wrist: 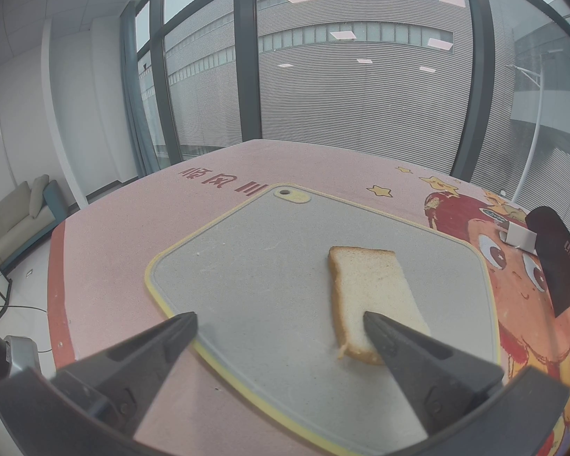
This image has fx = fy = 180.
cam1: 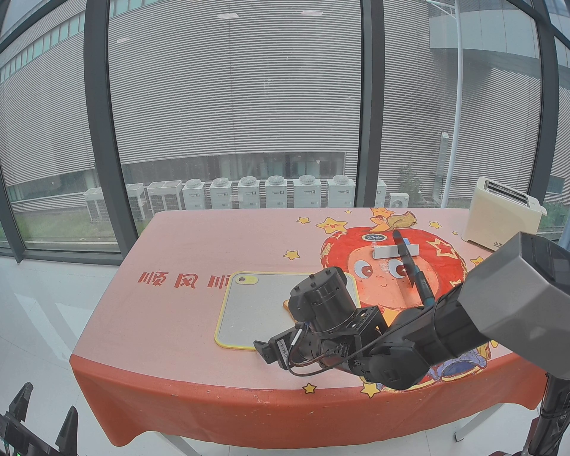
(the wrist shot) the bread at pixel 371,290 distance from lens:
10.3 cm
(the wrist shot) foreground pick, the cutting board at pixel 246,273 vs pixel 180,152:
the cutting board at pixel 246,273
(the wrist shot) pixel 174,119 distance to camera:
186.9 cm
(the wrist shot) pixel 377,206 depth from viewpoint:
21.0 cm
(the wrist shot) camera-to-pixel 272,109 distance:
125.3 cm
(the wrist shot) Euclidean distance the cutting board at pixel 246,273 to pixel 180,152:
261.9 cm
